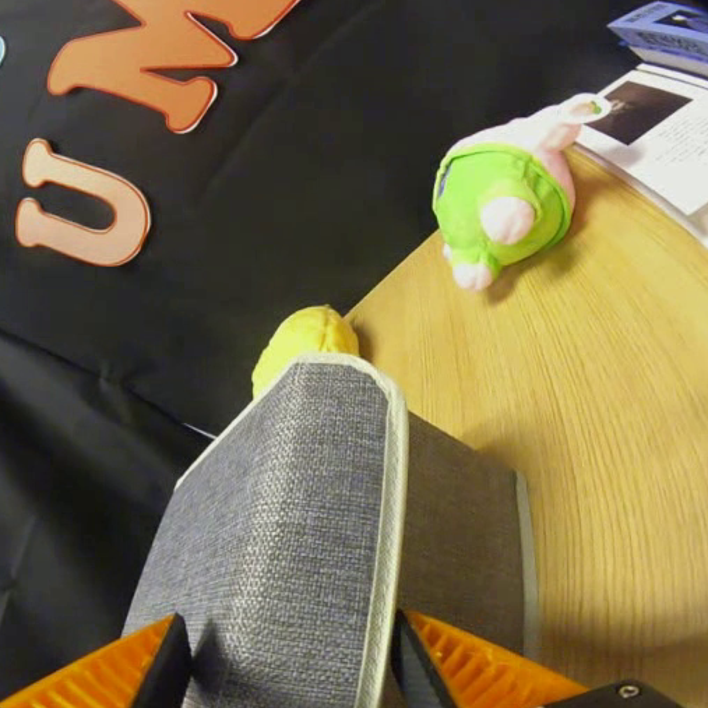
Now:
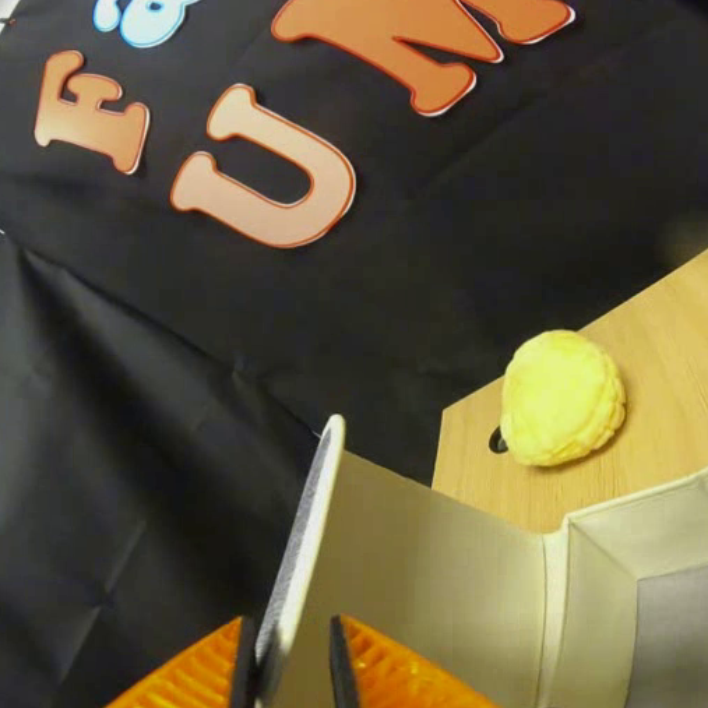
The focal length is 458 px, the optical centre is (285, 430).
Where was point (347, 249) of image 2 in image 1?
[163, 258]
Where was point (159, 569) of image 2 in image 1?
[51, 554]
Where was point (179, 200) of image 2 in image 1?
[23, 239]
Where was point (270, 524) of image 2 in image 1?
[149, 509]
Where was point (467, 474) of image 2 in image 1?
hidden
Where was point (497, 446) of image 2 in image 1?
hidden
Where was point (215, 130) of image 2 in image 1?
[31, 180]
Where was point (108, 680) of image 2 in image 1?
[29, 659]
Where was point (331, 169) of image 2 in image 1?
[124, 196]
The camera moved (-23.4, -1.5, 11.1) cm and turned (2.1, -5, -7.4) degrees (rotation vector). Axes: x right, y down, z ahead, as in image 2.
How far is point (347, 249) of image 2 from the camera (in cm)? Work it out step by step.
Match in image 1: (163, 258)
Lens distortion: too large to triangulate
Depth ≈ 71.5 cm
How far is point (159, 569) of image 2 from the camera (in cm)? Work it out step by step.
Match in image 1: (51, 554)
Lens distortion: too large to triangulate
Depth ≈ 78.3 cm
